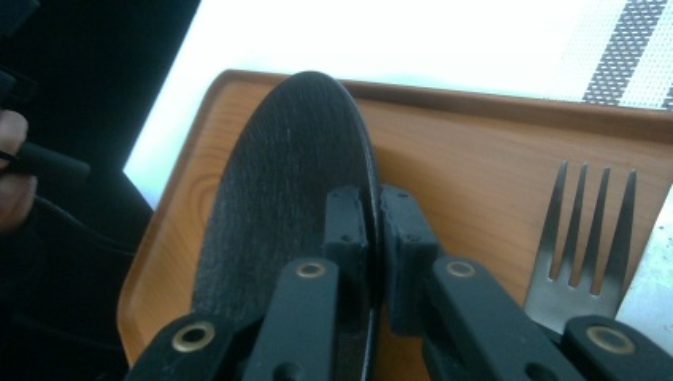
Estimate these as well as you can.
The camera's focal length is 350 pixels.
Input: What's the range from the camera to the fork @ (575, 302)? Answer in a sentence.
Output: From the look of it, the fork @ (575, 302) is 10.9 cm from the camera.
Input: Is the surface at (659, 232) in front of the surface at (540, 178), as seen from the camera?
Output: yep
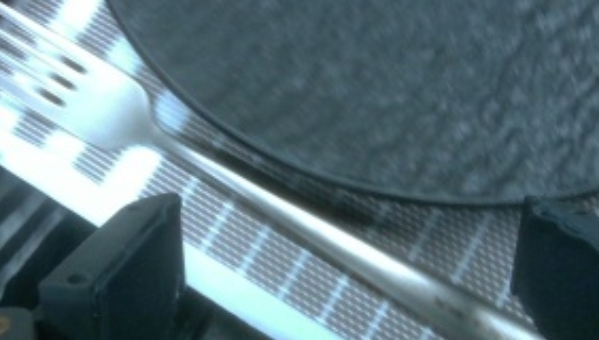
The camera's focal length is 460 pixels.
Input: What's the range from the camera to the black plate @ (451, 49)? Answer in a sentence.
Output: From the look of it, the black plate @ (451, 49) is 12.3 cm from the camera.
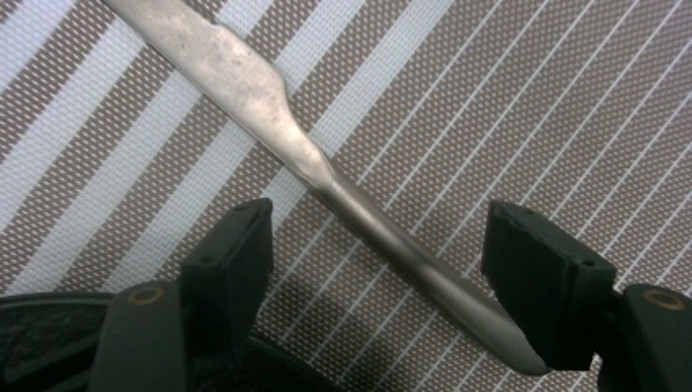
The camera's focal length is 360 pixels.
Input: What's the range from the camera to the dull silver knife @ (310, 154)? Answer in a sentence.
Output: From the look of it, the dull silver knife @ (310, 154) is 11.6 cm from the camera.
